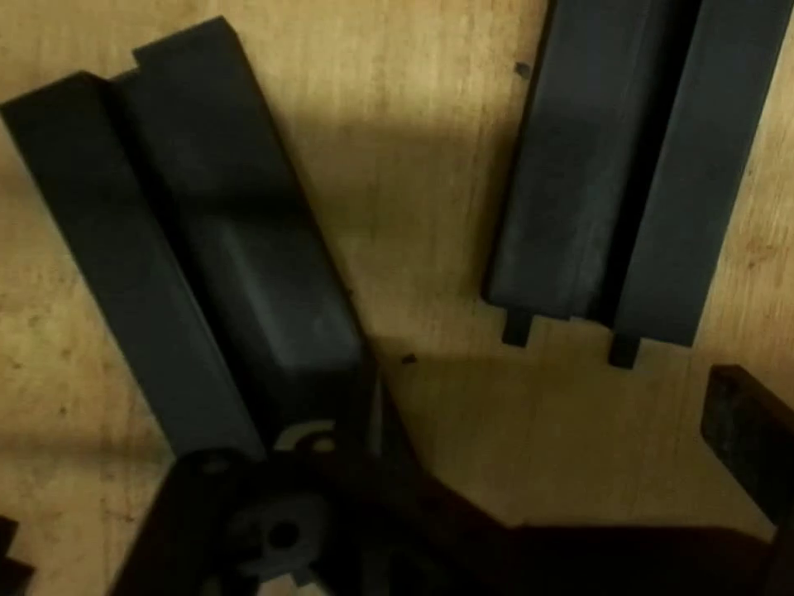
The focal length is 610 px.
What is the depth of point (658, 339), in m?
0.177
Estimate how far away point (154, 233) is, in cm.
16.1
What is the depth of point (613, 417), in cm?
19.7
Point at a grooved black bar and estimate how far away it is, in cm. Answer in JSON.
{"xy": [738, 36], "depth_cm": 16.3}
